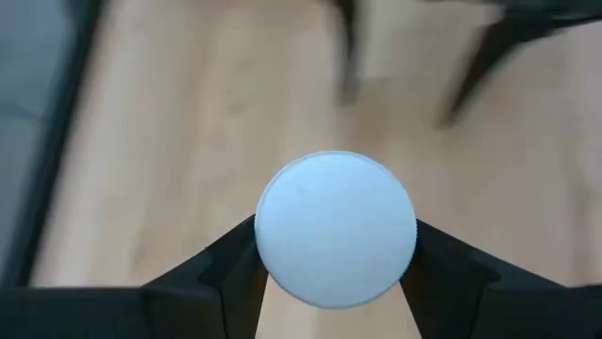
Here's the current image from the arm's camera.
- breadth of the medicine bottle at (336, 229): 4.4 centimetres
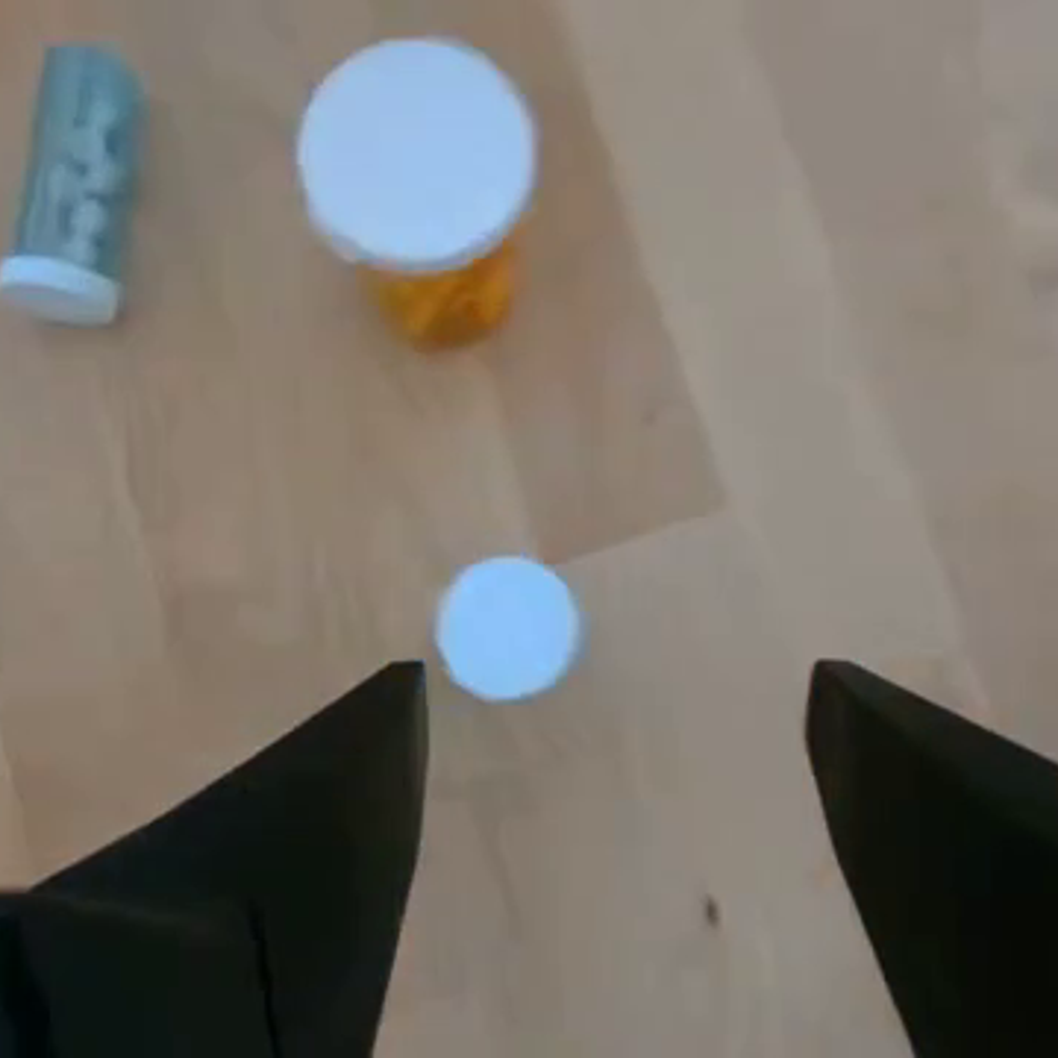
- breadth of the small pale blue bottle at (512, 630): 2.6 centimetres
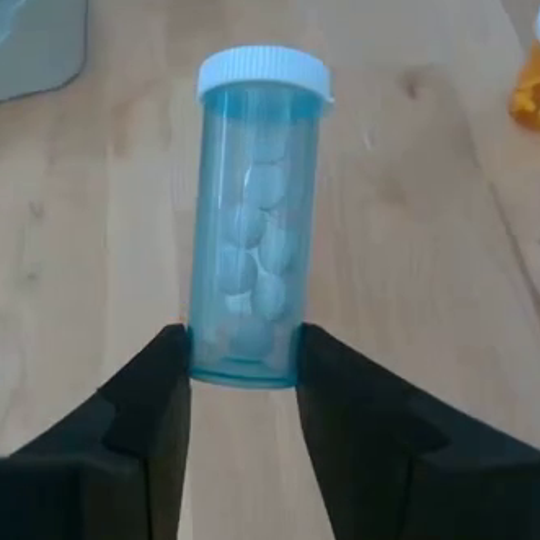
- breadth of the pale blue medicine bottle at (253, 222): 2.2 centimetres
